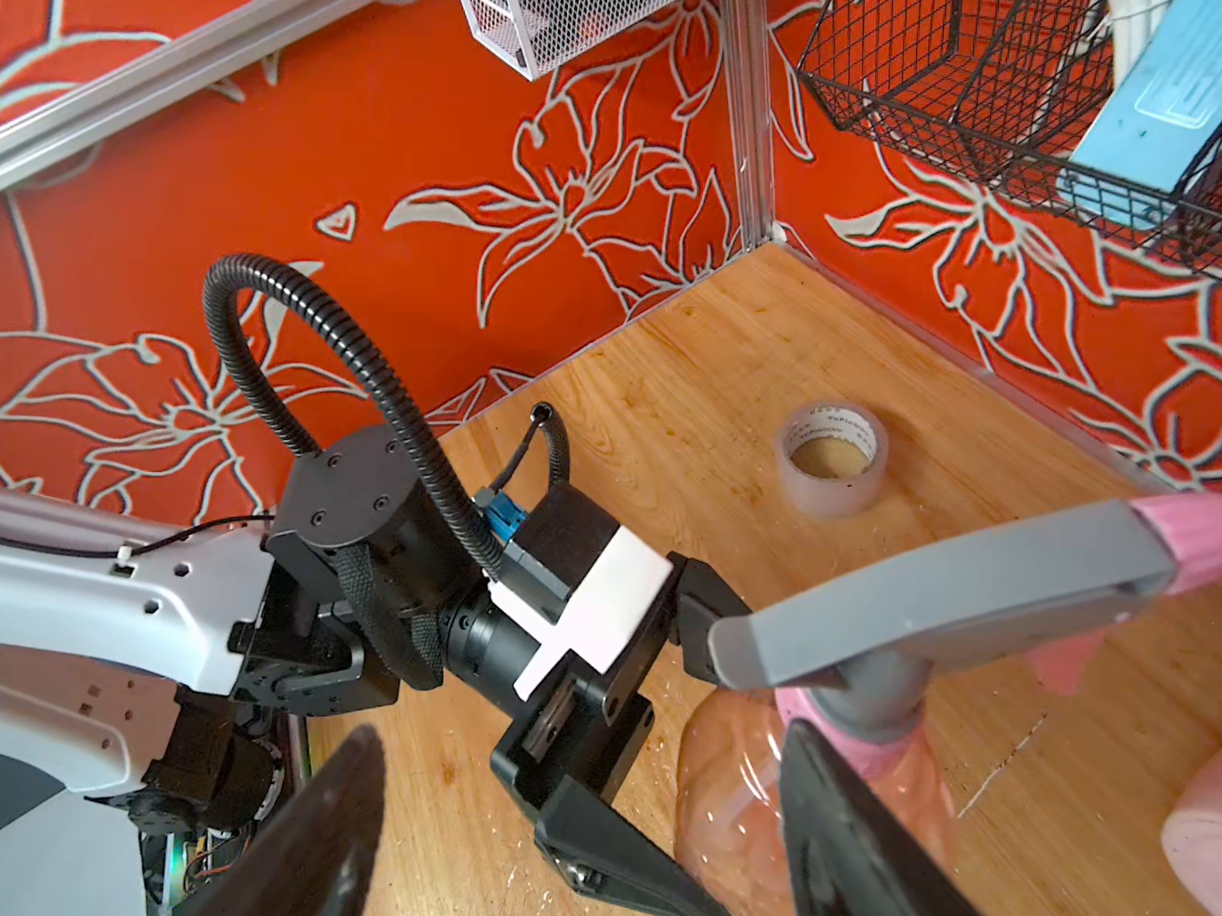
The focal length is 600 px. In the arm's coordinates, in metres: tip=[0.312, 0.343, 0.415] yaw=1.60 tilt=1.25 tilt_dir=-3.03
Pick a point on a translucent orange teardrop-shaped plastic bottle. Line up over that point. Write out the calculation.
Translucent orange teardrop-shaped plastic bottle: at (730, 847)
Going straight down, the gripper lands at: (694, 896)
Error right in the picture ≈ 0.014 m
Error up in the picture ≈ 0.008 m
Picture right, in the arm's axes = (cos(yaw), sin(yaw)) = (cos(1.60), sin(1.60)) = (-0.029, 1.000)
Picture up, in the arm's axes = (-sin(yaw), cos(yaw)) = (-1.000, -0.029)
Move = error right * picture right + error up * picture up = 0.014 * (-0.029, 1.000) + 0.008 * (-1.000, -0.029) = (-0.008, 0.014) m
Goal = tip + move = (0.312, 0.343) + (-0.008, 0.014) = (0.304, 0.357) m
Length of the move = sqrt((-0.008)^2 + 0.014^2) = 0.016 m
Lined up before the move (within 0.02 m)? 0.016 < 0.02, so yes
